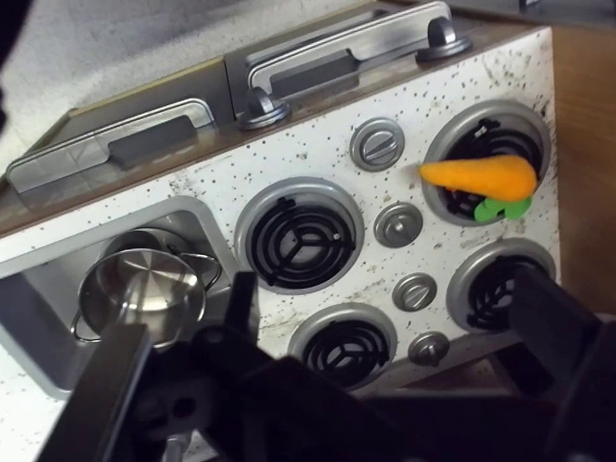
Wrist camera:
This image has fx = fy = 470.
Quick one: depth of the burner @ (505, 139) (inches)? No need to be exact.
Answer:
18 in
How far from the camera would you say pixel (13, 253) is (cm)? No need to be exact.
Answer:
46 cm
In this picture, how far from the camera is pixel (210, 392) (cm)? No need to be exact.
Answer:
10 cm
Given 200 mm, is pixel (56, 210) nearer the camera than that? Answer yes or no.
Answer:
no
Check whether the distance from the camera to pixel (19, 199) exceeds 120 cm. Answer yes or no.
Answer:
no
